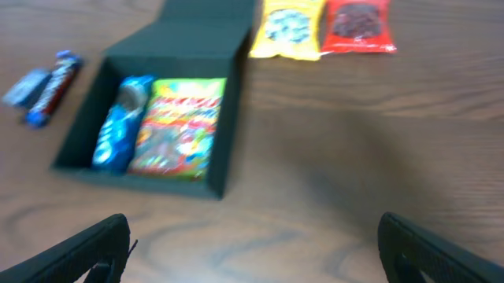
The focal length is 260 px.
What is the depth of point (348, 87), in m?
0.400
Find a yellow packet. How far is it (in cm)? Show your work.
Location: (286, 38)
Edges: (259, 27), (318, 30)
Size in pixels = sqrt((318 - 259)^2 + (30 - 27)^2) = 59 px
Actual size ≈ 9.9 cm
Distance from the camera = focal length * actual size / size in pixels = 260 * 9.9 / 59 = 43.6 cm
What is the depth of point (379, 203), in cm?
32.2
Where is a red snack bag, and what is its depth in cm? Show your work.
Location: (357, 24)
Edges: (327, 26), (388, 26)
Size in pixels = 388 - 327 = 61 px
Actual size ≈ 9.6 cm
Distance from the camera = focal length * actual size / size in pixels = 260 * 9.6 / 61 = 40.9 cm
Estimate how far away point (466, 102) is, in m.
0.368
